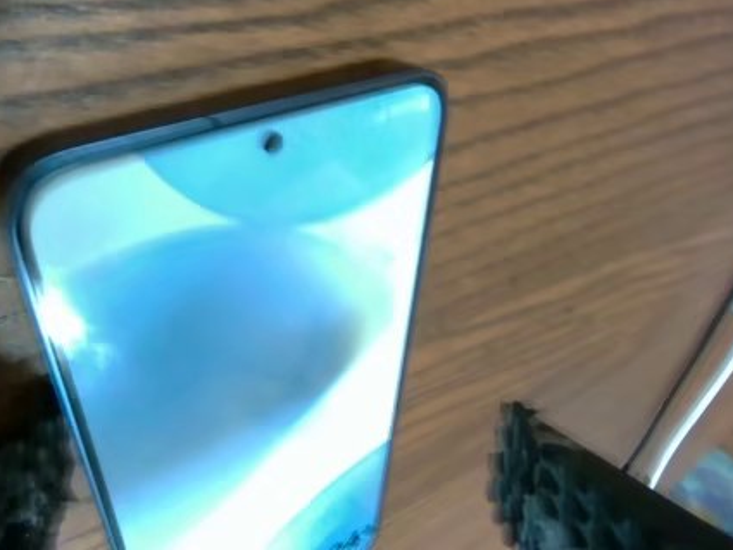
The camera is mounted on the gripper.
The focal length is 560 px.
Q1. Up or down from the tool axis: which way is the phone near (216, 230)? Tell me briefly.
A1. It's up.

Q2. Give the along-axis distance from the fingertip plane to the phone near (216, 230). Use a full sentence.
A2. Projected onto the approach axis, the distance from the fingertips to the phone near (216, 230) comes to 0.7 cm.

